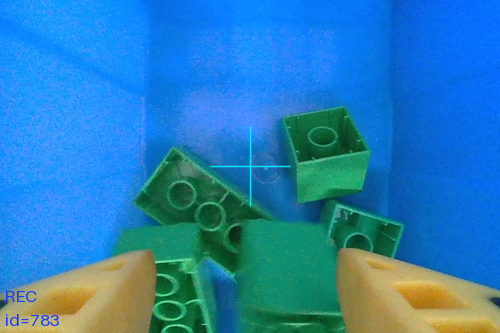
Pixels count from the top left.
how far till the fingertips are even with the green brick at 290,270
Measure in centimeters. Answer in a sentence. The gripper's remaining advance to be level with the green brick at 290,270 is 1.3 centimeters.
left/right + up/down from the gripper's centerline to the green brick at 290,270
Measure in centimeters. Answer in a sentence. Before approaching the green brick at 290,270, the arm must first move 1.6 centimeters to the right and 1.4 centimeters down.
